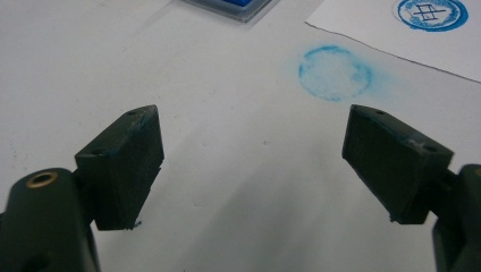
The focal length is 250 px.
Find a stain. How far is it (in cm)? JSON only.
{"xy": [335, 73], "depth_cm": 16.0}
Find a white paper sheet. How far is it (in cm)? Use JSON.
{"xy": [430, 35], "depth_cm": 16.5}
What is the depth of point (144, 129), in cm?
8.7
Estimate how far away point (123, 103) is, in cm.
17.3
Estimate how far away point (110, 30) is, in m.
0.226
